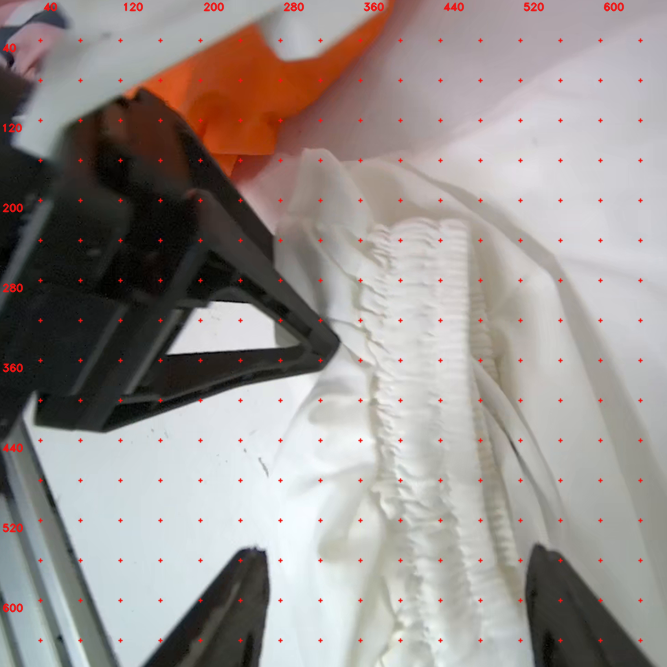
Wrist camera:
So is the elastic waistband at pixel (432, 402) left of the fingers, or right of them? right
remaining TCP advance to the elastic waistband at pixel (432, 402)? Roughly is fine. approximately 6 centimeters
